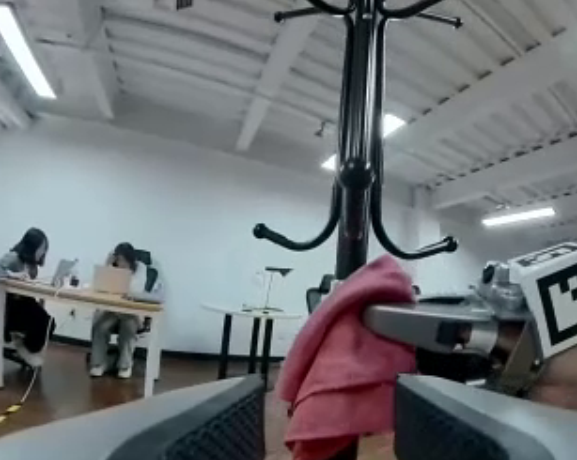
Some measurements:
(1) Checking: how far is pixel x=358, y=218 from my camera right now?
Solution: 0.27 meters
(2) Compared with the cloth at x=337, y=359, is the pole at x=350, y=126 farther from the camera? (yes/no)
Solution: yes
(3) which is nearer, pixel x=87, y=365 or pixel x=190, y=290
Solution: pixel x=87, y=365
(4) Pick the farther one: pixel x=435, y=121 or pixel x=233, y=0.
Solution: pixel x=435, y=121
